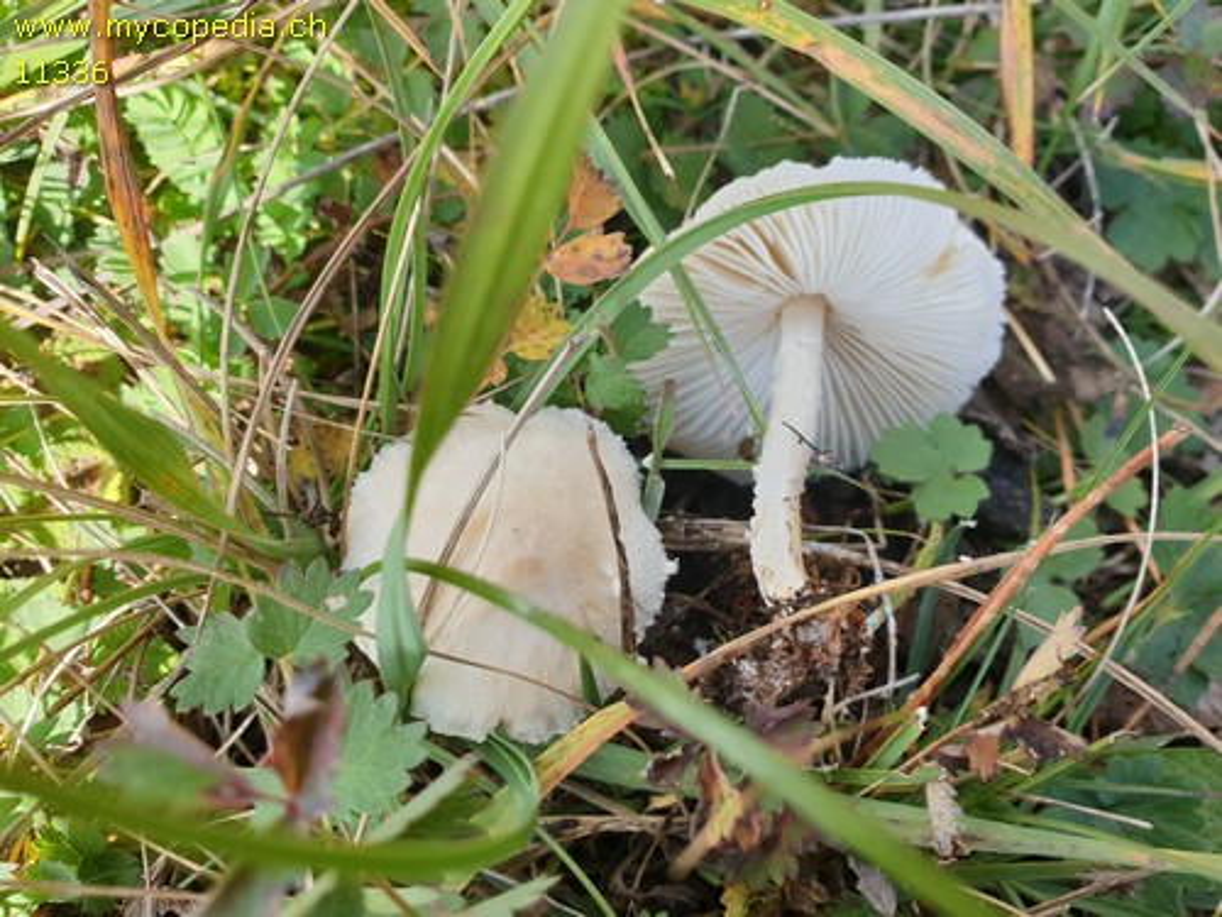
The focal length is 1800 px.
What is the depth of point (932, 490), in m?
0.288
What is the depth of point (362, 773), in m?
0.221
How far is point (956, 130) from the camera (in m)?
0.250
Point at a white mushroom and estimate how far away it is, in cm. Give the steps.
Pixel: (824, 336)
Edges: (751, 556), (932, 179)
Size in pixels = sqrt((932 - 751)^2 + (556 - 179)^2) = 418 px
Actual size: about 6.9 cm
Depth = focal length * actual size / size in pixels = 1800 * 6.9 / 418 = 29.7 cm
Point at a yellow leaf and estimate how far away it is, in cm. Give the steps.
Pixel: (590, 257)
Edges: (546, 267), (631, 250)
Size in pixels = sqrt((631 - 546)^2 + (267 - 250)^2) = 87 px
Actual size: about 1.3 cm
Depth = focal length * actual size / size in pixels = 1800 * 1.3 / 87 = 26.9 cm
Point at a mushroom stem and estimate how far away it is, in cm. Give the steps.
Pixel: (788, 451)
Edges: (771, 602), (805, 297)
Size in pixels = sqrt((805 - 771)^2 + (602 - 297)^2) = 307 px
Actual size: about 4.8 cm
Depth = focal length * actual size / size in pixels = 1800 * 4.8 / 307 = 28.1 cm
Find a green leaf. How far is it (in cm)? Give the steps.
Pixel: (375, 754)
Edges: (367, 813), (382, 695)
Size in pixels = sqrt((382 - 367)^2 + (813 - 695)^2) = 119 px
Actual size: about 1.5 cm
Depth = focal length * actual size / size in pixels = 1800 * 1.5 / 119 = 22.7 cm
